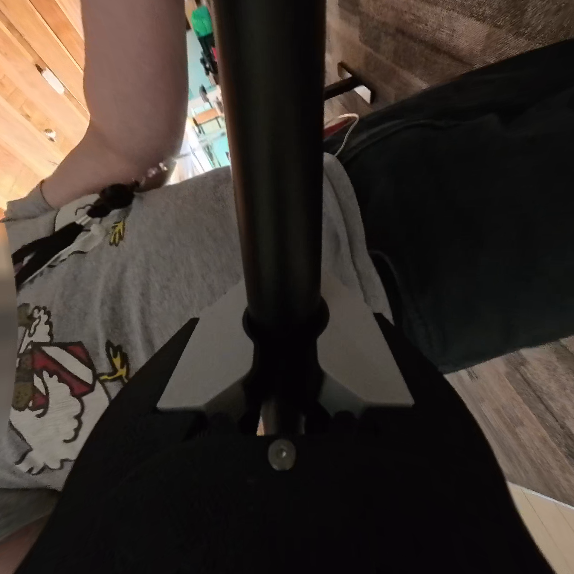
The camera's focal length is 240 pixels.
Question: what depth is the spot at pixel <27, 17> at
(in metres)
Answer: Around 2.994 metres.

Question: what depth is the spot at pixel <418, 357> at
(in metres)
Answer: Around 0.076 metres.

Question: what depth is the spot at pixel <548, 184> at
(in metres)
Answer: Around 0.178 metres.

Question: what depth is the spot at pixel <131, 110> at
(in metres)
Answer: Around 0.228 metres.

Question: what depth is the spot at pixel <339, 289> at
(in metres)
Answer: Around 0.109 metres.

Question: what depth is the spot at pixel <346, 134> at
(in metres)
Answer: Around 0.265 metres.

